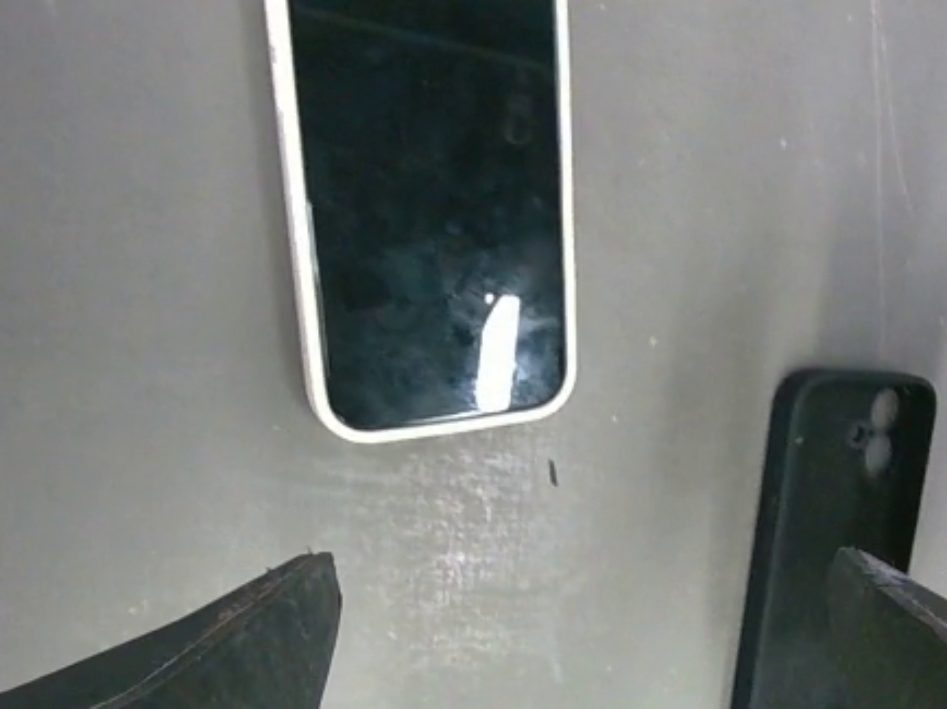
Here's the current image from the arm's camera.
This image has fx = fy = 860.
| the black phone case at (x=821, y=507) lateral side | right |
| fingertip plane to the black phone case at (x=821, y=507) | 11.6 cm |
